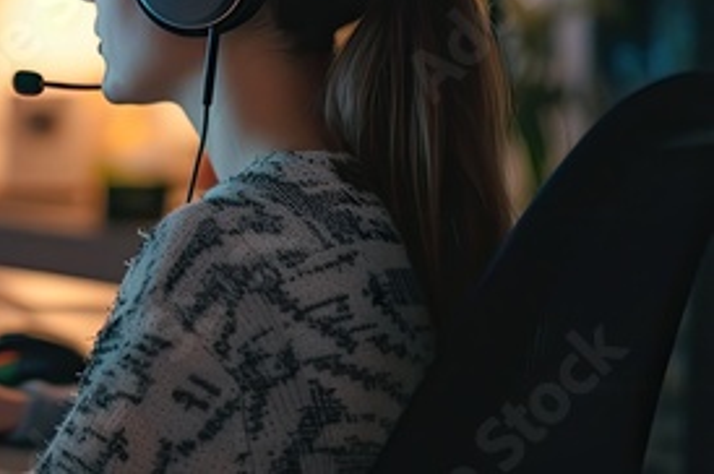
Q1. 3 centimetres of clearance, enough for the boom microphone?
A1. Yes.

